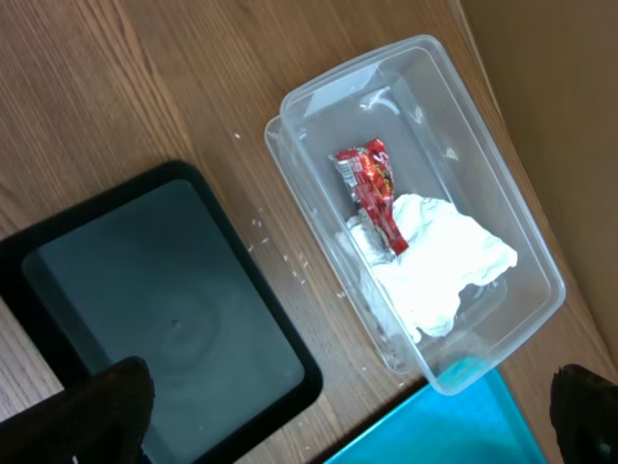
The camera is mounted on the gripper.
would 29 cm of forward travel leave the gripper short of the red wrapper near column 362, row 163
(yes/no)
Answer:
Yes.
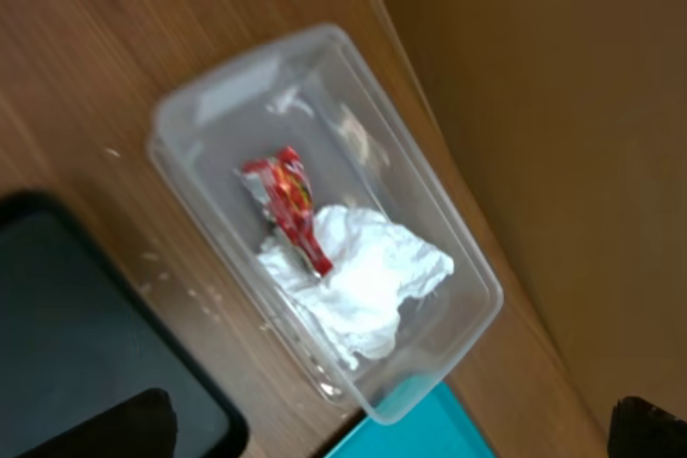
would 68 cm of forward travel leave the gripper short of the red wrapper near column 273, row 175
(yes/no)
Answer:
No.
